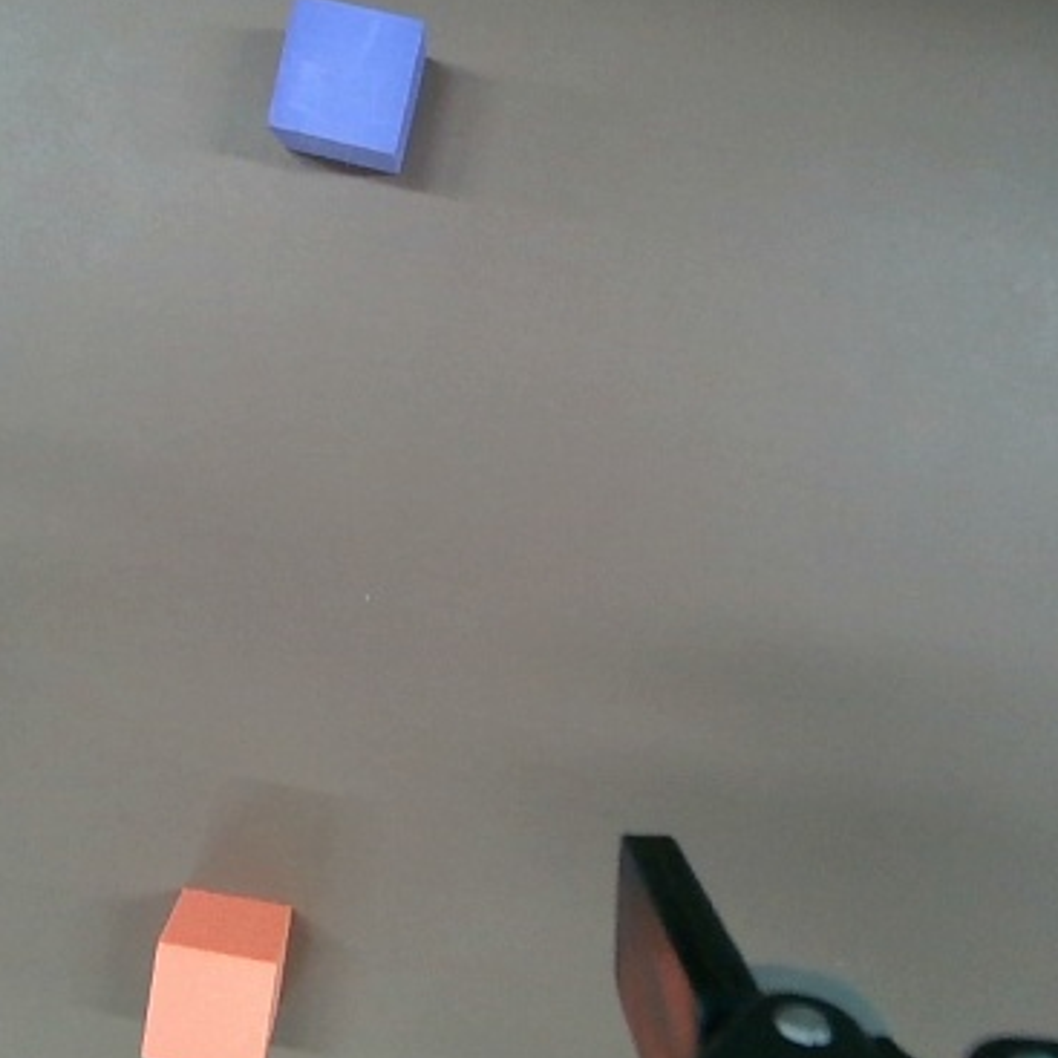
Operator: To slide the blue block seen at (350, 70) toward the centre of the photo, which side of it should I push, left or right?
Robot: left
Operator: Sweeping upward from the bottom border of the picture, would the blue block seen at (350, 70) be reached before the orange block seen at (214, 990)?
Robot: no
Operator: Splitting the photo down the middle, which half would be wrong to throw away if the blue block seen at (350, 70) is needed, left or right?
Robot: left
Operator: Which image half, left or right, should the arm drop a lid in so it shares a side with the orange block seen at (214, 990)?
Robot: left
